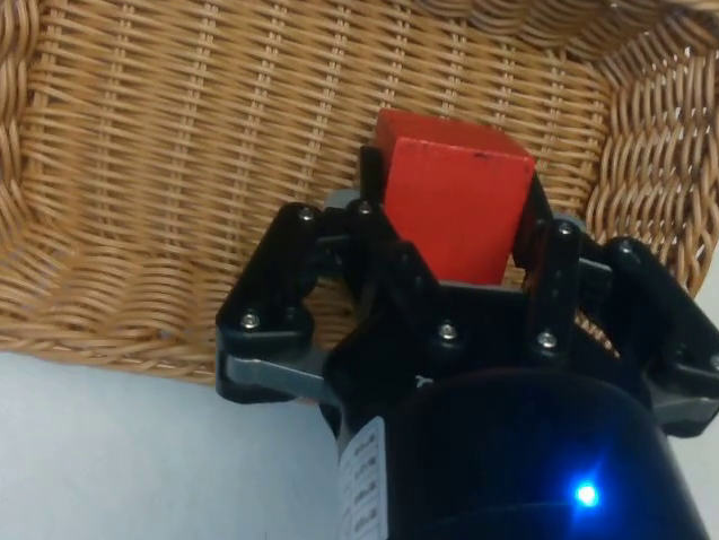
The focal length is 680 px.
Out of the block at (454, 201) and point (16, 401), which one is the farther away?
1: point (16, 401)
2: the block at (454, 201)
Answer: 1: point (16, 401)
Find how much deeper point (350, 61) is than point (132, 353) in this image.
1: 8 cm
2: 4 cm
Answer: 2: 4 cm
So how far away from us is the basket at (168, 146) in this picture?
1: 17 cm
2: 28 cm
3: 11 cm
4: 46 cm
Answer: 2: 28 cm
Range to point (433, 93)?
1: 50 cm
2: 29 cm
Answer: 2: 29 cm
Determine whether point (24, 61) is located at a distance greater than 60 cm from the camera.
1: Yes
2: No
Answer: 2: No
